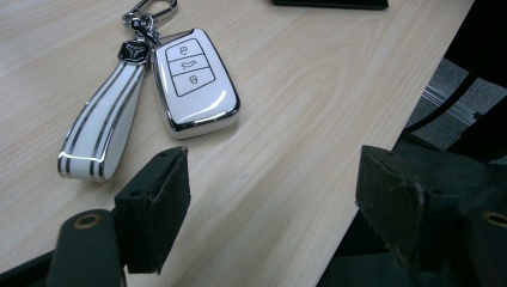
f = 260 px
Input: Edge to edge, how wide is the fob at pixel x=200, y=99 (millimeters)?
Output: 38 millimeters.
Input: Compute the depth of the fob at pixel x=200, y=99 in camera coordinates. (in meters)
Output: 0.133 meters.
